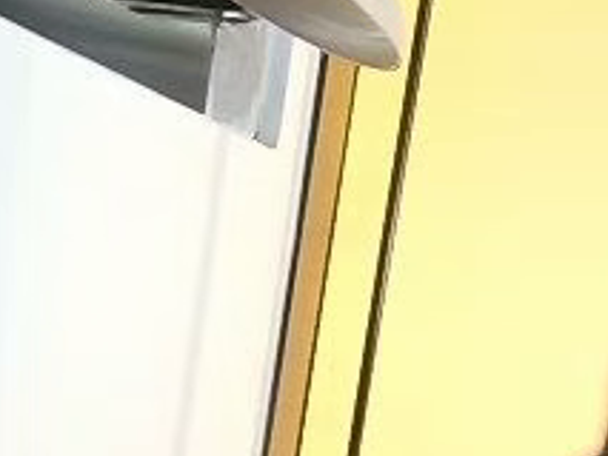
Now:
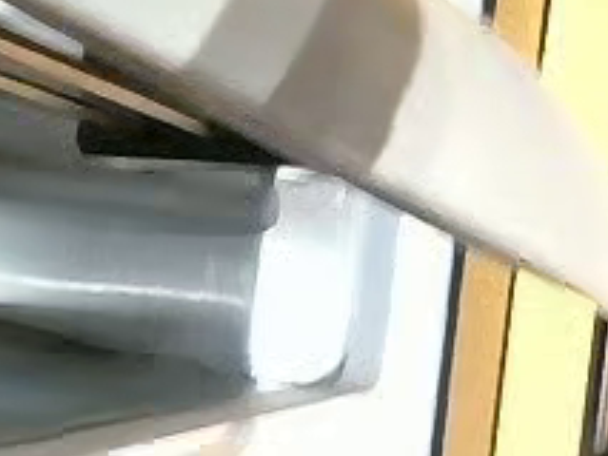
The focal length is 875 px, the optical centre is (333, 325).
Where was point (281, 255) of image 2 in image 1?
[222, 65]
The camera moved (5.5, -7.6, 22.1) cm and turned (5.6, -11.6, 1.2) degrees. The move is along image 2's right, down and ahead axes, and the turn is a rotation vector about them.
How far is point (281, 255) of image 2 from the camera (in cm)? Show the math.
In image 1: (222, 65)
Lens distortion: small
Corrected for the turn = (222, 65) rotated by (-5.6, 11.6, -1.2) degrees = (396, 158)
Disparity in x = 396 - 281 = 115 px
Pixels from centre = 396 - 333 = 63 px
Depth = (focal length × move right - pixels from centre × move ahead) / disparity = (875 × 5.5 - 63 × 22.1) / 115 = (4812.5 - 1392.3) / 115 = 3420.2 / 115 = 29.7 cm
